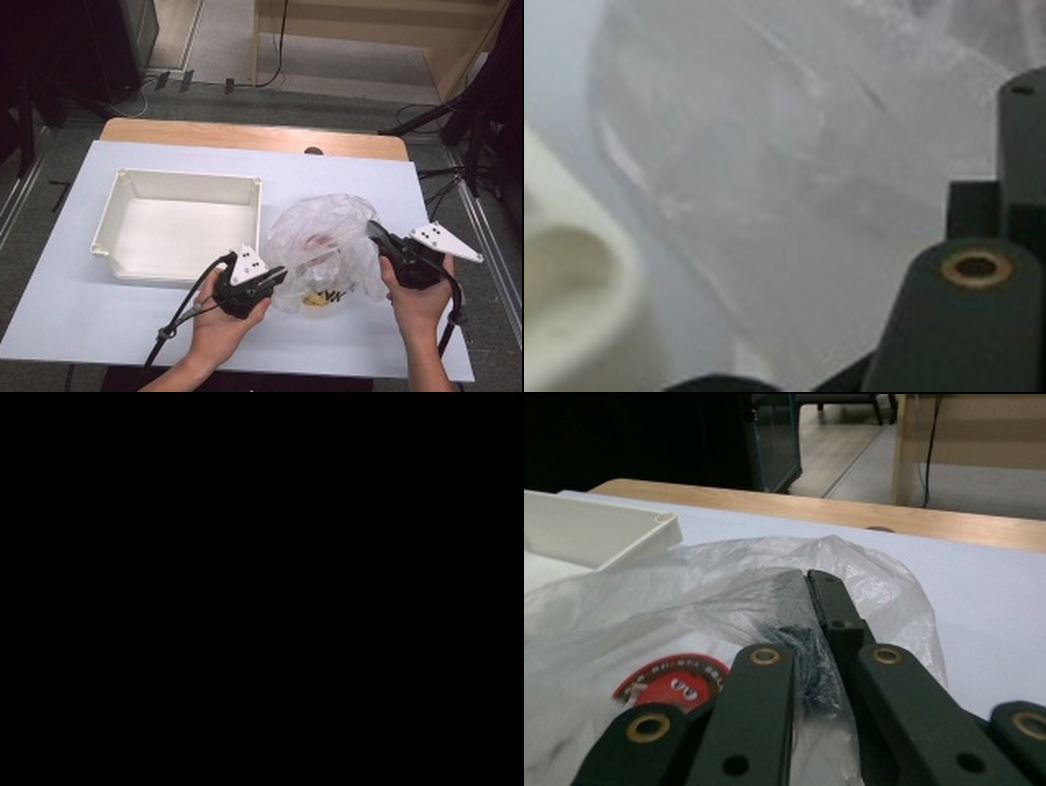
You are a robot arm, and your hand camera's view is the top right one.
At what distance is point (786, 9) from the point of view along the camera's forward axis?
152mm

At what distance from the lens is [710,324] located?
18.3cm

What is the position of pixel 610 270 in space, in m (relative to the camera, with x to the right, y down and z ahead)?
(-0.019, 0.008, 0.102)

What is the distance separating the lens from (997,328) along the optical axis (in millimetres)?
66

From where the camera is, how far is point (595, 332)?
0.319ft

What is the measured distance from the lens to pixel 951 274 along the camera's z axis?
73mm

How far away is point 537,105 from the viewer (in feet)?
0.726

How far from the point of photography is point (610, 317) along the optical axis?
98mm

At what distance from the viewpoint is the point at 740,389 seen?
6.8 centimetres

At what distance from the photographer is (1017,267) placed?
0.239ft
